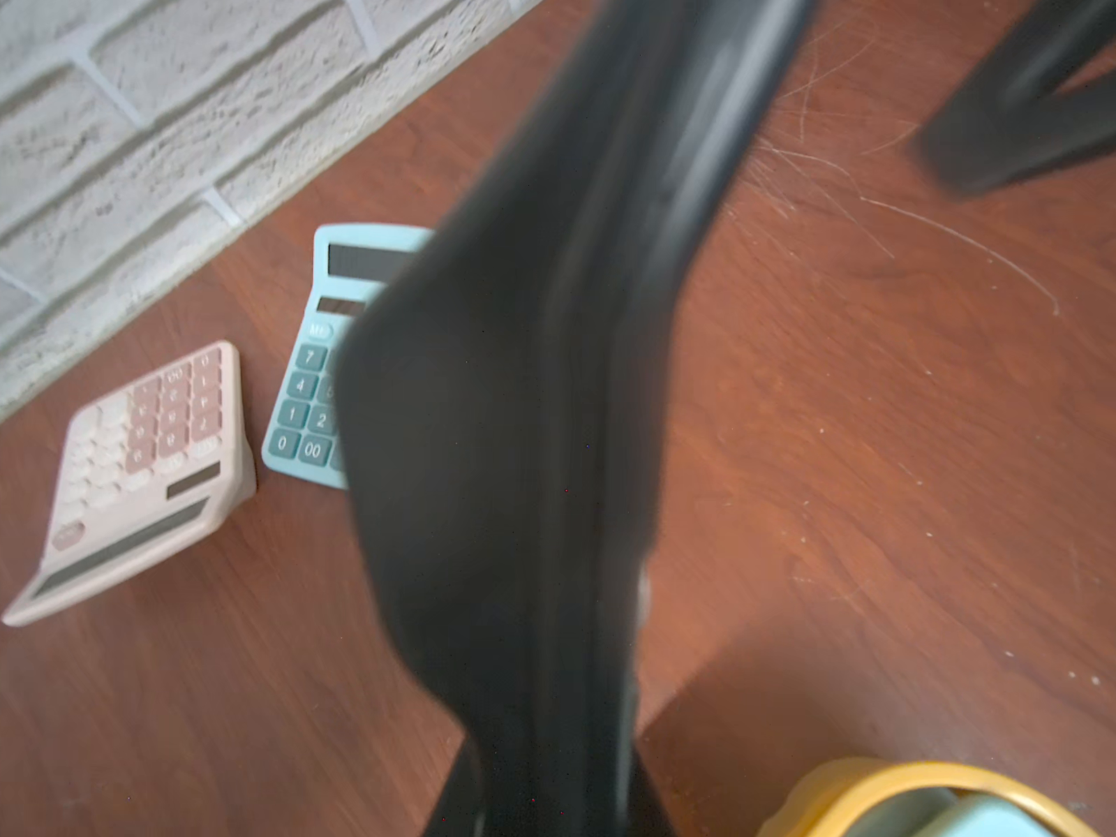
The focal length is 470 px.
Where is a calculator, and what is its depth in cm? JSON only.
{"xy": [361, 254], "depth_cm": 28.8}
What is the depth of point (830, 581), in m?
0.219
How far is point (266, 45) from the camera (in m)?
0.334
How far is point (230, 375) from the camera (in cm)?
30.0
